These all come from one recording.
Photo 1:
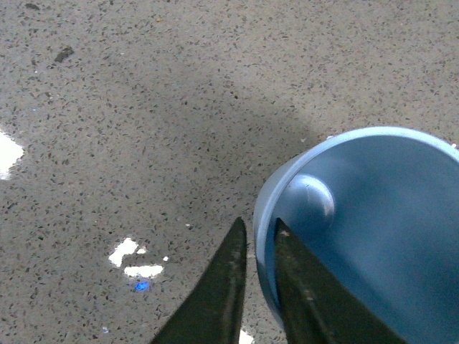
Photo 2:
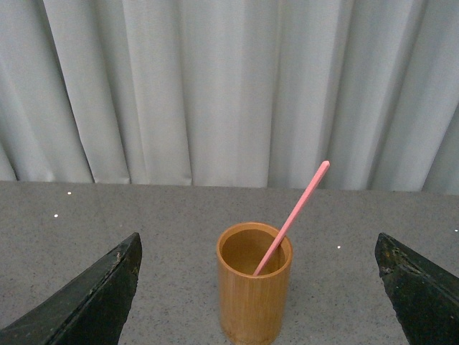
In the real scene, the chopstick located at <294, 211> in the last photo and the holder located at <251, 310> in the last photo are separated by 0.11 m, point to point.
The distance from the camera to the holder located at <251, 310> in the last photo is 0.30 m.
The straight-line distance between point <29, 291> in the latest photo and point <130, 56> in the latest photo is 0.40 m.
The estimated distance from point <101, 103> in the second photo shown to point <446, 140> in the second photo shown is 0.71 m.
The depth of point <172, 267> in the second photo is 0.44 m.
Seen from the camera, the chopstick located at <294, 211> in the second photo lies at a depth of 0.30 m.
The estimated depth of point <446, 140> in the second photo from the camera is 0.60 m.
